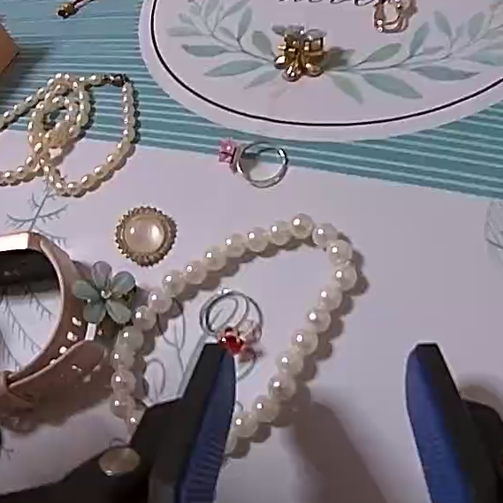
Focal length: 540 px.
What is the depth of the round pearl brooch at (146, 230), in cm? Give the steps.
Real size ≈ 2.0 cm
Opposite edges: (129, 260), (160, 210)
Size in the image = √((160 - 129)² + (260 - 210)²) = 59 px
Depth = focal length · real size / size in the image = 540 · 2.0 / 59 = 18.3 cm
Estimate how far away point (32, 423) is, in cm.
15.0
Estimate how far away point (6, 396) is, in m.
0.14
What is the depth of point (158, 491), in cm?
7.3
